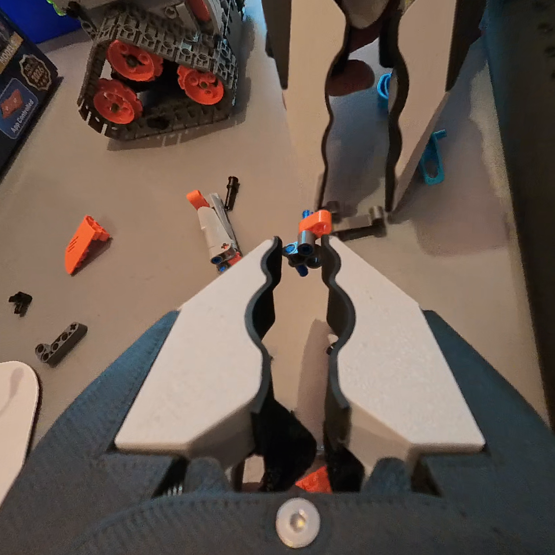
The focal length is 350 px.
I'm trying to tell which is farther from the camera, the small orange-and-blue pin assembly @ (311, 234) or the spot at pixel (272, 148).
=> The spot at pixel (272, 148).
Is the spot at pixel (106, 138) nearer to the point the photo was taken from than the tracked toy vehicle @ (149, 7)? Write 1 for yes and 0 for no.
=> 0
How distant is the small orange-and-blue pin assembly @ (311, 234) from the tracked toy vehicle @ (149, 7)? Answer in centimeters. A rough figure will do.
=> 23 cm.
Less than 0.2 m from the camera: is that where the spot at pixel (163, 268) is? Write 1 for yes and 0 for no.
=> 0
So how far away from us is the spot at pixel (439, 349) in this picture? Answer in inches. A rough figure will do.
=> 3 in.
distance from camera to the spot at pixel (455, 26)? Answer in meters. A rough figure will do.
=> 0.15 m.
